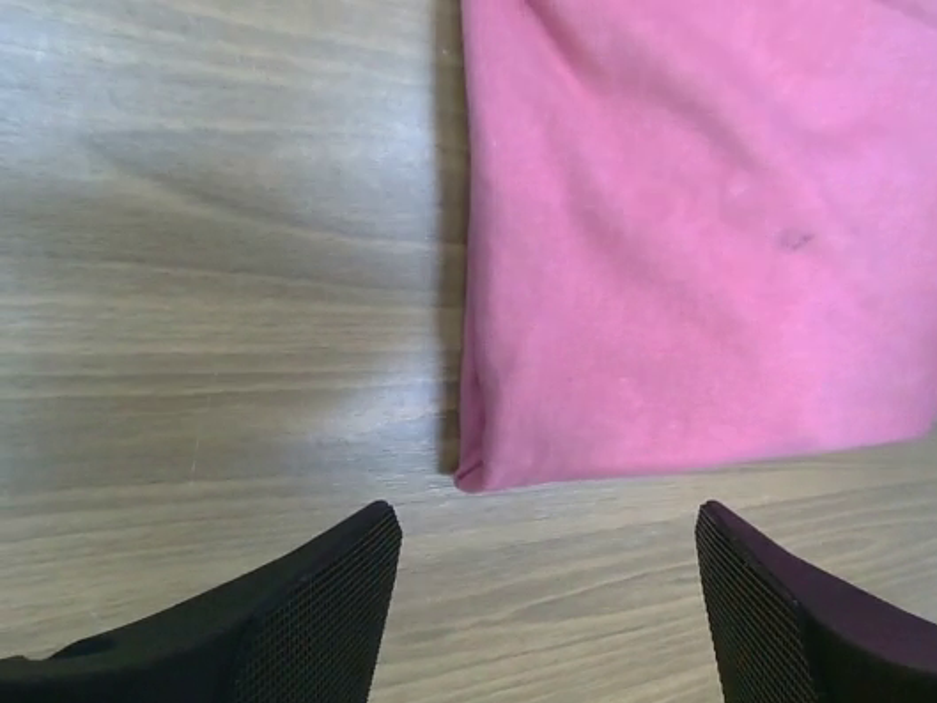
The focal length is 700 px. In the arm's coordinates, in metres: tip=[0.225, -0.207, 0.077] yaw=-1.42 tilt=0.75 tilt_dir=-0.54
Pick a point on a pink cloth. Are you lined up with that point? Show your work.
Pink cloth: at (737, 195)
Where the gripper would land if it went straight down: (426, 420)
Gap right in the image ≈ 0.117 m
Gap up in the image ≈ 0.063 m
Image right, in the arm's axes = (cos(yaw), sin(yaw)) = (cos(-1.42), sin(-1.42)) = (0.150, -0.989)
Image up, in the arm's axes = (-sin(yaw), cos(yaw)) = (0.989, 0.150)
Move = gap right × image right + gap up × image up = 0.117 × (0.150, -0.989) + 0.063 × (0.989, 0.150) = (0.080, -0.106) m
Goal = tip + move = (0.225, -0.207) + (0.080, -0.106) = (0.305, -0.313) m
Length of the move = √(0.080² + (-0.106)²) = 0.133 m
Lined up (within 0.02 m)? 0.133 ≥ 0.02, so no
